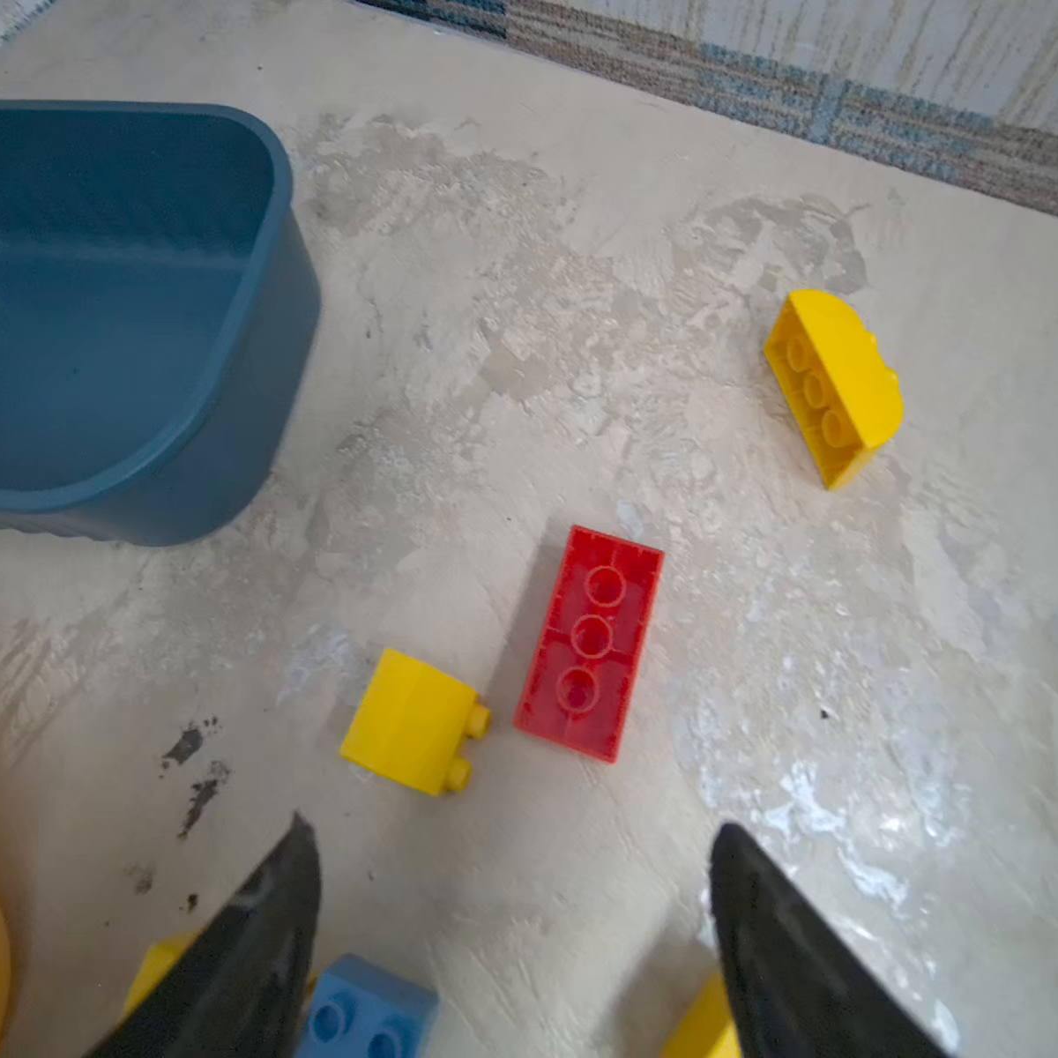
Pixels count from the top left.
Any idea how wide the yellow brick seen at column 419, row 714 is in centimetres?

3.3

What's the depth to the yellow brick seen at column 419, row 714 in centimetres?

17.8

